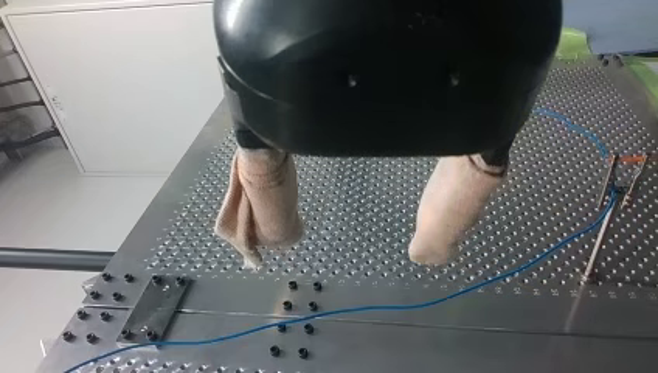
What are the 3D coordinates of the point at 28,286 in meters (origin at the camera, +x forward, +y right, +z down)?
(1.698, -1.098, 0.307)

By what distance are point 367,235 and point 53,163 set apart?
82.89 inches

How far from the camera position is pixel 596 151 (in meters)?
0.73

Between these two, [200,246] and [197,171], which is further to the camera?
[197,171]

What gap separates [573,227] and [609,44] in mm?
625

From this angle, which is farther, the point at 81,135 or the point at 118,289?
the point at 81,135

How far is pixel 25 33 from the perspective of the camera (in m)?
1.69

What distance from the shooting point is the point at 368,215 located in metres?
0.66

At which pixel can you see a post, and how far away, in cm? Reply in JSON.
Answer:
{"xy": [602, 233], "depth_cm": 50.2}

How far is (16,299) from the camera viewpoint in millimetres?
1652

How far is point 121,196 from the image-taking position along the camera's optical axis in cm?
195.9

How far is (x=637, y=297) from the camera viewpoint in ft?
1.69

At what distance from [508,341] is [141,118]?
1712 mm

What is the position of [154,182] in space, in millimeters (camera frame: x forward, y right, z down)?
(2019, -769, -79)

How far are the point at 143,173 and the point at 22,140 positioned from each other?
2.527 ft

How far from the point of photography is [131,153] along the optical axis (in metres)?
1.97

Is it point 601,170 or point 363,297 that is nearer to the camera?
point 363,297

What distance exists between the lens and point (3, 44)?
1.98 meters
